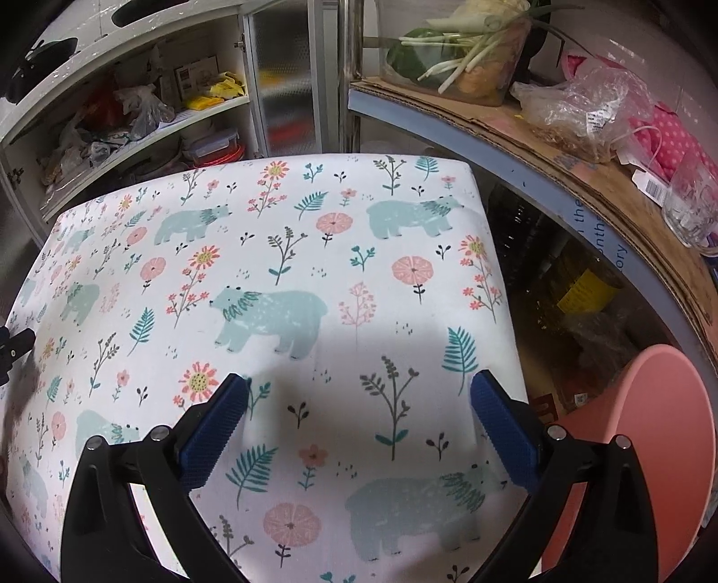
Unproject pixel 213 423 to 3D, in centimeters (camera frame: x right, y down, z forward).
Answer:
(-5.1, 4.4, 7.9)

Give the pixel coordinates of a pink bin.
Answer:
(651, 453)

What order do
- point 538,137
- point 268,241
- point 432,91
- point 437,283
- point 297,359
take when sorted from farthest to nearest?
point 432,91 → point 538,137 → point 268,241 → point 437,283 → point 297,359

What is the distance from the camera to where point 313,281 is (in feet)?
0.486

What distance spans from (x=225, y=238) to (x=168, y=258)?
0.047 m

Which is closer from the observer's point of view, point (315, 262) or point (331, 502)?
point (331, 502)

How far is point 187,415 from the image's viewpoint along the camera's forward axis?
74 millimetres

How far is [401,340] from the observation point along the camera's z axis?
0.420 ft

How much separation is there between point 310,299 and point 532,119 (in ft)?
0.915

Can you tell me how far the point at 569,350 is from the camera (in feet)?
1.614

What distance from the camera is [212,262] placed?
156 millimetres

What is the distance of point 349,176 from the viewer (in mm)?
197

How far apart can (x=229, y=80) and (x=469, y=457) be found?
0.982 metres

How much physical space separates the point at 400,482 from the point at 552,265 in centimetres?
59.1

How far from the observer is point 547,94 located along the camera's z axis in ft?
0.562

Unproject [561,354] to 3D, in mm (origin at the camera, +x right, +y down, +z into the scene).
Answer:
(455, 134, 493)

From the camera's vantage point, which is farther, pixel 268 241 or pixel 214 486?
pixel 268 241

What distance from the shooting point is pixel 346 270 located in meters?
0.152
